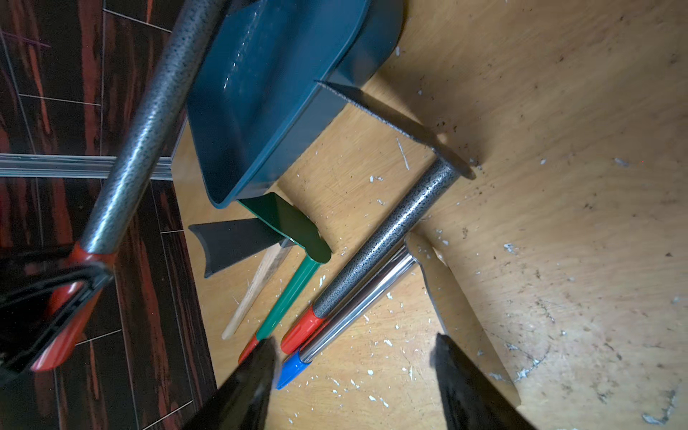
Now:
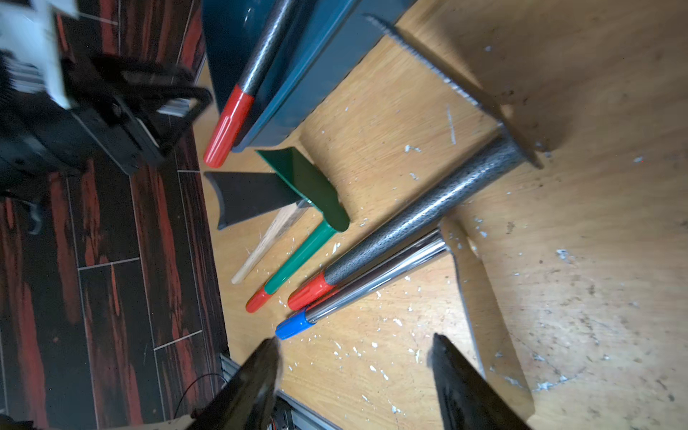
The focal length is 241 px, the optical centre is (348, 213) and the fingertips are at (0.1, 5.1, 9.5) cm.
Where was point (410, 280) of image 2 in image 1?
[392, 298]
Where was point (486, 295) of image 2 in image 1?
[458, 298]
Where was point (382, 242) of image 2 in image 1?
[360, 265]
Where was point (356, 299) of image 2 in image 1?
[346, 327]
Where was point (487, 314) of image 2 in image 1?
[463, 315]
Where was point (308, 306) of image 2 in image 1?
[301, 345]
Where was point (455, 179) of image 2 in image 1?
[410, 198]
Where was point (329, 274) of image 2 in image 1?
[317, 307]
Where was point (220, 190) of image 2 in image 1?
[205, 240]
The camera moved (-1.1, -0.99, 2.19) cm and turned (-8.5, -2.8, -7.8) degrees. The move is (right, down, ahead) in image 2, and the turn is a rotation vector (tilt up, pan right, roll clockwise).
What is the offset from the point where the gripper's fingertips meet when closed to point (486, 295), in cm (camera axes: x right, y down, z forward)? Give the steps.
Same point in image 1: (458, 298)
Lens distortion: small
Corrected for the turn = (458, 298) rotated by (8.5, 2.8, 7.8) degrees = (457, 275)
Parallax in x = 457 - 486 = -29 px
Pixels from centre = 457 - 348 = 109 px
Depth = (focal length * move right - pixels from centre * move ahead) / parallax = (241 * (-1.1) - 109 * 2.19) / (-29) = (-265.1 - 238.71) / (-29) = -503.81 / (-29) = 17.4 cm
Right of the camera ~ 10.0 cm
Down from the camera ~ 5.6 cm
From the fingertips = (right, down, depth) - fingertips = (10.0, 5.6, 17.4) - (0.1, 5.1, 9.5) = (9.9, 0.5, 7.9) cm
Is that point where the fingertips would close? no
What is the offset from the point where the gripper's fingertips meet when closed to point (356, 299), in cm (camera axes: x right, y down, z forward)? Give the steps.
Same point in image 1: (346, 327)
Lens distortion: small, but non-square pixels can throw off triangulation
Depth ~ 26.2 cm
Right of the camera ~ 0.9 cm
Down from the camera ~ 8.8 cm
From the fingertips = (right, down, depth) - fingertips = (0.9, 8.8, 26.2) - (0.1, 5.1, 9.5) = (0.8, 3.7, 16.7) cm
Is that point where the fingertips would close? no
